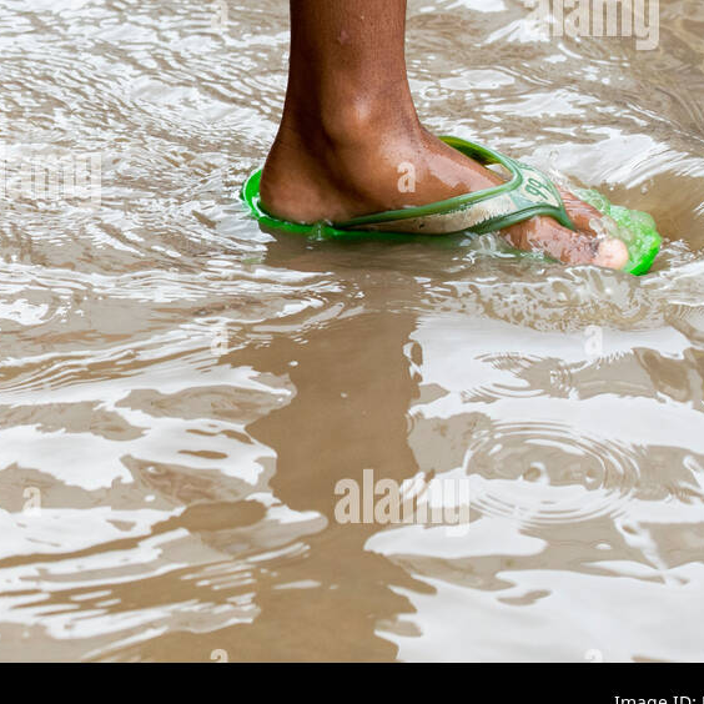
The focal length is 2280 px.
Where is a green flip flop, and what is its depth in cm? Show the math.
Position in the image: (478, 209)
Edges: (242, 199), (650, 215)
Apparent size = sqrt((650 - 242)^2 + (215 - 199)^2) = 408 px
True size: about 23.4 cm
Depth = focal length * true size / apparent size = 2280 * 23.4 / 408 = 130.8 cm
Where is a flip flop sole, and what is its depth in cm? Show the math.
Position in the image: (622, 219)
Edges: (249, 212), (660, 239)
Apparent size = sqrt((660 - 249)^2 + (239 - 212)^2) = 412 px
True size: about 23.8 cm
Depth = focal length * true size / apparent size = 2280 * 23.8 / 412 = 131.7 cm
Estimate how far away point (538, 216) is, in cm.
130.6
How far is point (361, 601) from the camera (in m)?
1.031
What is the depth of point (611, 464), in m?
1.107
